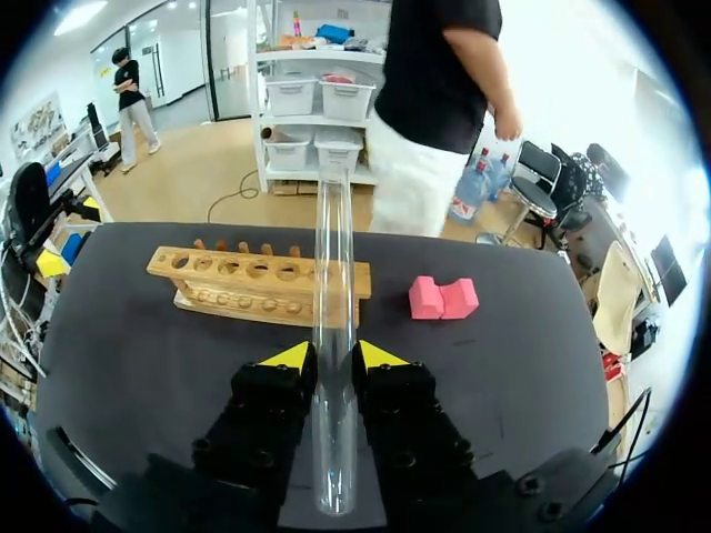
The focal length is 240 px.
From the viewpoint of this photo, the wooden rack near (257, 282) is 20.0 centimetres away.
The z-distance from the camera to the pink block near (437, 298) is 26.5 centimetres.
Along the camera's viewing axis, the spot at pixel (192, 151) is 205.0 centimetres out.
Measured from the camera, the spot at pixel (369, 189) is 171.1 centimetres away.
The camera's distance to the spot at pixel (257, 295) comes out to 26.5 centimetres.
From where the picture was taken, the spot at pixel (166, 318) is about 24.3 centimetres away.
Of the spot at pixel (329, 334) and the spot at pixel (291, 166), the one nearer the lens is the spot at pixel (329, 334).
